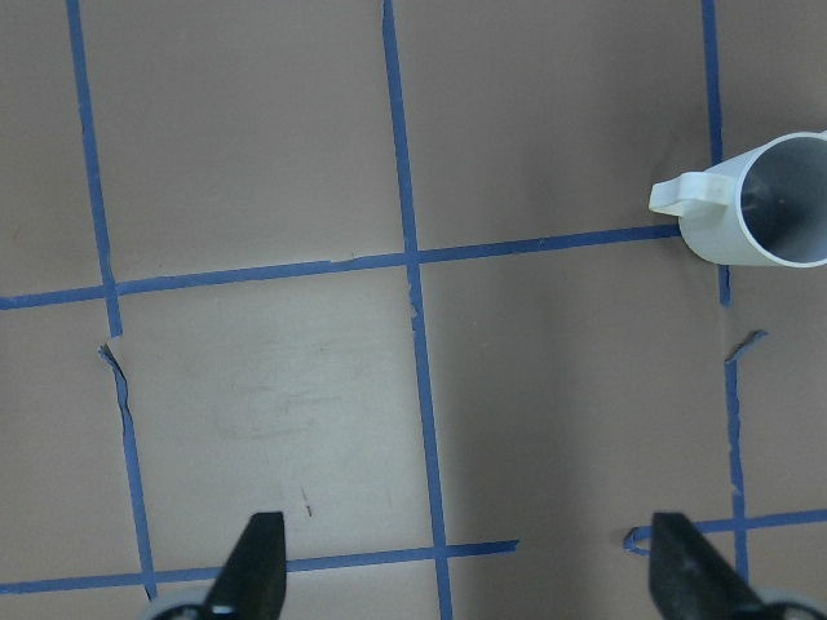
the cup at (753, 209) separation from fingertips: 40.9 centimeters
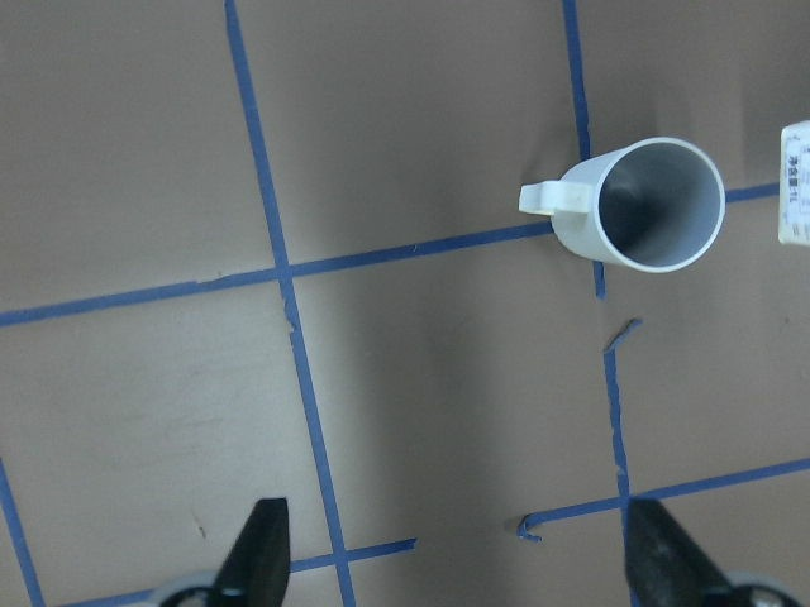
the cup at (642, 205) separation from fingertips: 35.5 centimeters
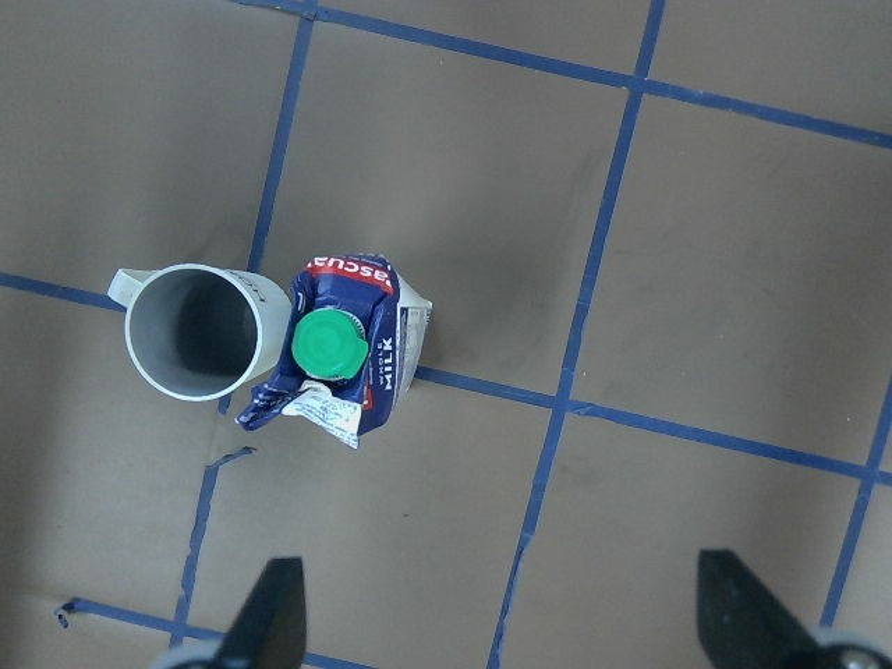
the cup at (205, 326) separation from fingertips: 38.4 centimeters
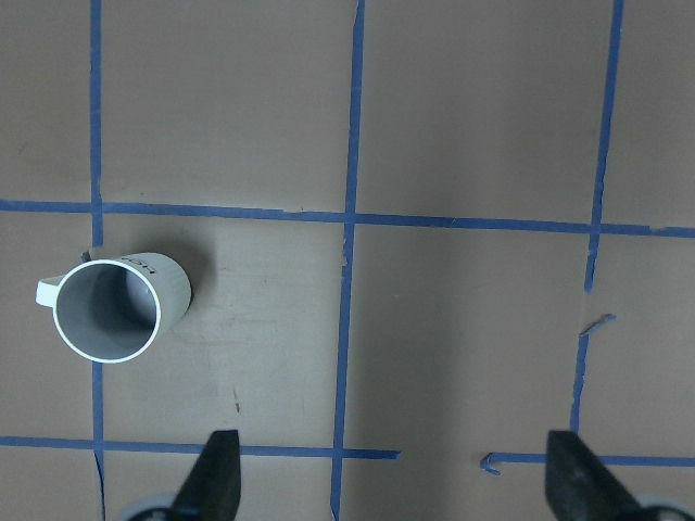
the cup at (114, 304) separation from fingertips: 40.2 centimeters
